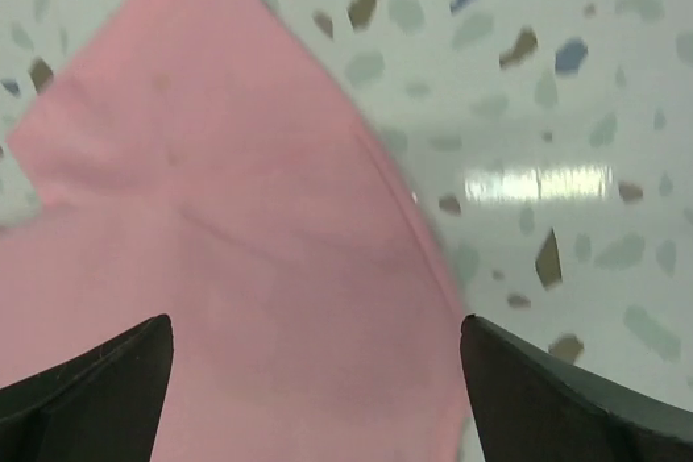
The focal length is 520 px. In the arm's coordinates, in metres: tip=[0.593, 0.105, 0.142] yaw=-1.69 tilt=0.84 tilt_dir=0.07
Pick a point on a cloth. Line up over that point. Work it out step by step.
Cloth: pixel (220, 194)
Where the gripper would land: (365, 289)
Offset right in the image: about -0.074 m
Offset up in the image: about 0.049 m
Image right, in the arm's axes = (cos(yaw), sin(yaw)) = (cos(-1.69), sin(-1.69)) = (-0.119, -0.993)
Image up, in the arm's axes = (-sin(yaw), cos(yaw)) = (0.993, -0.119)
Move = offset right * image right + offset up * image up = -0.074 * (-0.119, -0.993) + 0.049 * (0.993, -0.119) = (0.057, 0.068) m
Target = tip + move = (0.593, 0.105) + (0.057, 0.068) = (0.650, 0.173) m
Length of the move = sqrt(0.057^2 + 0.068^2) = 0.089 m
Lined up before moving (within 0.02 m)? 0.089 >= 0.02, so no
